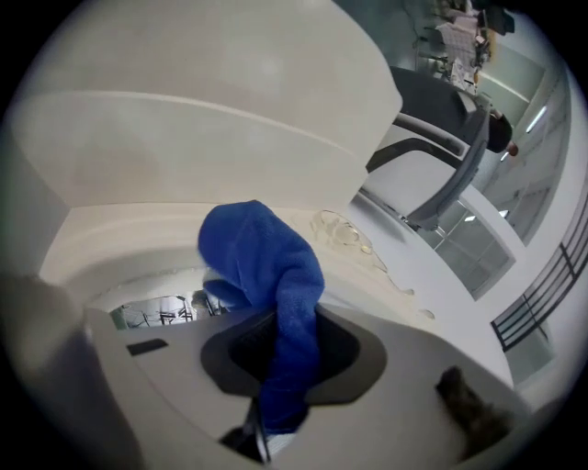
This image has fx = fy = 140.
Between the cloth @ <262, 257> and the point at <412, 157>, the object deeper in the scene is the point at <412, 157>.
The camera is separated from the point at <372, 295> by 6 inches.
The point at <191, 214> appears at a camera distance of 5 inches.
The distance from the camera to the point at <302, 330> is 3 inches.
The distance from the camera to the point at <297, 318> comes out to 3 inches.
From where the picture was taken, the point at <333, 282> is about 6 inches away.
